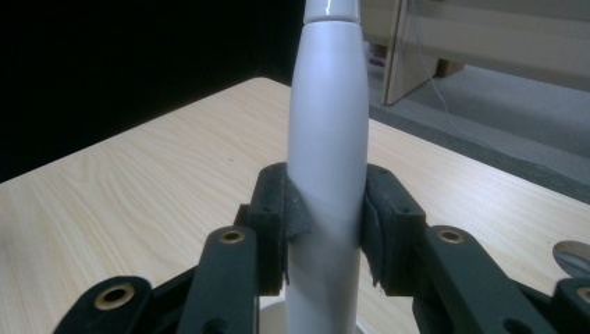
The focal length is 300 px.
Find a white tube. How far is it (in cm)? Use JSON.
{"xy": [329, 121], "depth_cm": 8.4}
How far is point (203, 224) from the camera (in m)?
0.318
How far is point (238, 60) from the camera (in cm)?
68.5
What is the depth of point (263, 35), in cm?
70.2
